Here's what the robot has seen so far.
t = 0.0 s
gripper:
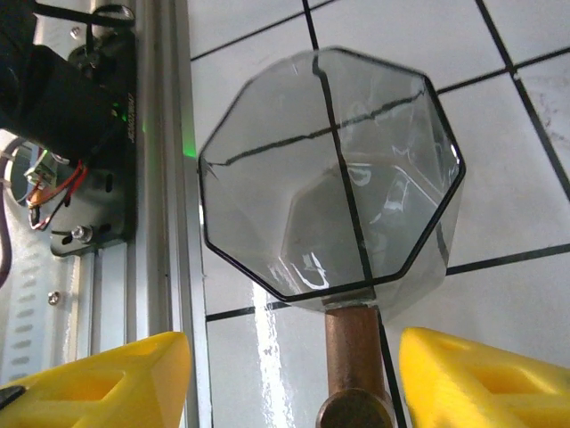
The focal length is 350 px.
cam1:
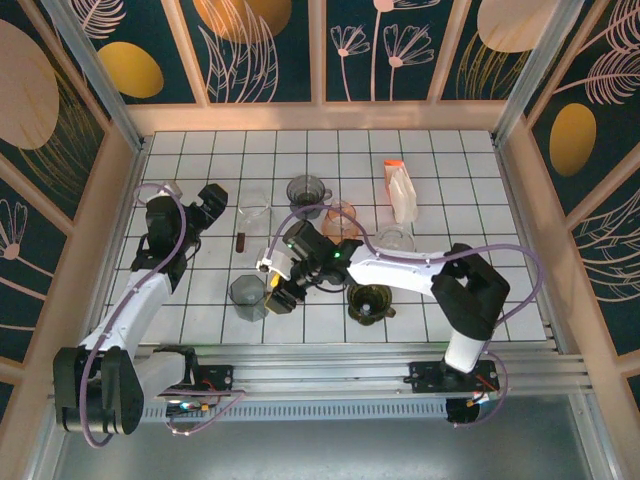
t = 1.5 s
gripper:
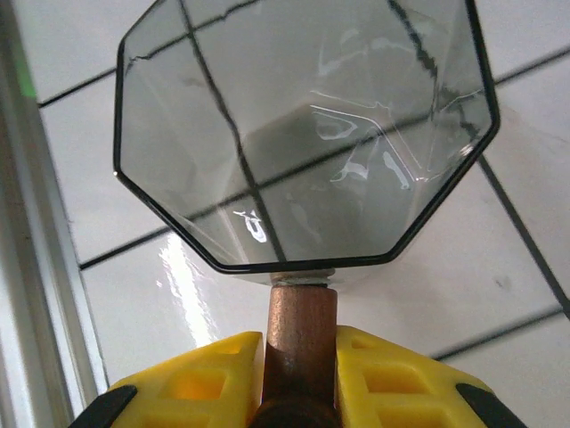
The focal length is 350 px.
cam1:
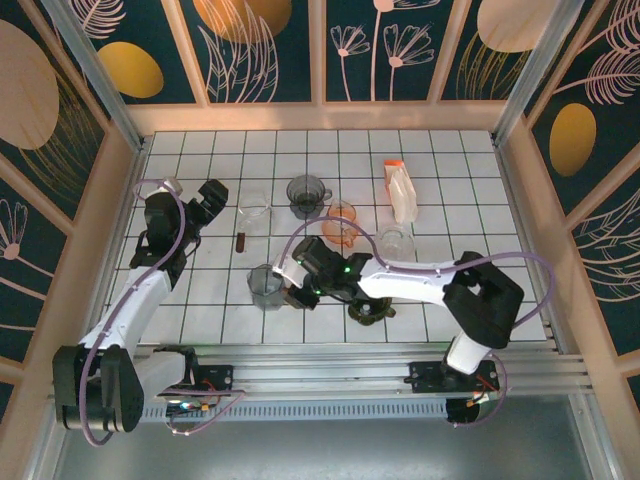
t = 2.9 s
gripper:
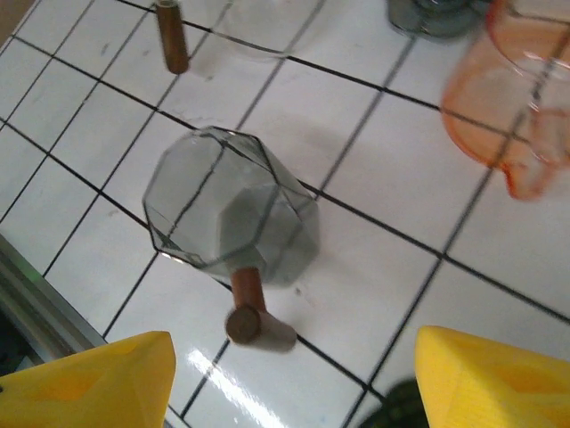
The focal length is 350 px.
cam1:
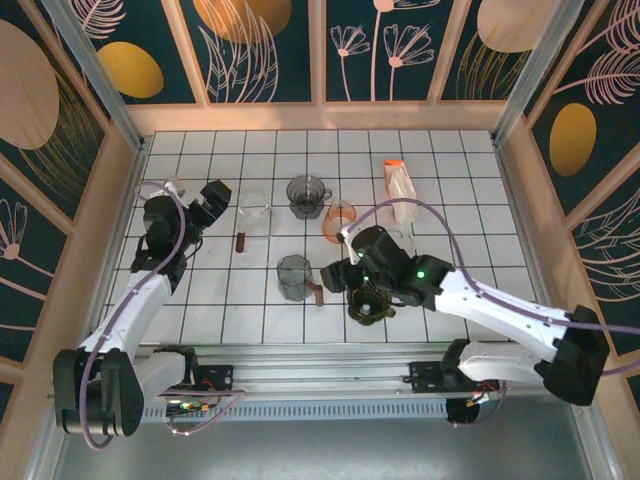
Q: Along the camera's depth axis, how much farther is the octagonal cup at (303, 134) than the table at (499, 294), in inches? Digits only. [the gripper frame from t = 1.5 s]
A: 1
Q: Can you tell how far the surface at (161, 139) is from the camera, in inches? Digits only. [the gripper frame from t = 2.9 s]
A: 13
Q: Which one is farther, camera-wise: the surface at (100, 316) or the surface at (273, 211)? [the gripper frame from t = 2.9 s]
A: surface at (100, 316)
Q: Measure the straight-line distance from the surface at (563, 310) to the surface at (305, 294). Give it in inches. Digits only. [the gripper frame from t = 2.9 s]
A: 6
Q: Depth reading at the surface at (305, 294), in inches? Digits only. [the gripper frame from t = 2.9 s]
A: 10
